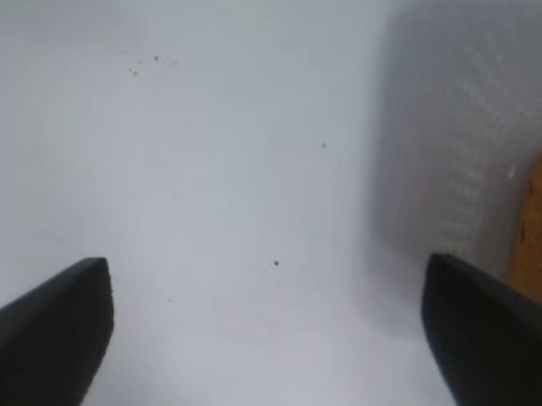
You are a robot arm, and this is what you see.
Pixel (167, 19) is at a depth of twenty-four centimetres.
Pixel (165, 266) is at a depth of twenty-eight centimetres.
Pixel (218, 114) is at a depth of twenty-six centimetres.
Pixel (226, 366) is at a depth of thirty centimetres.
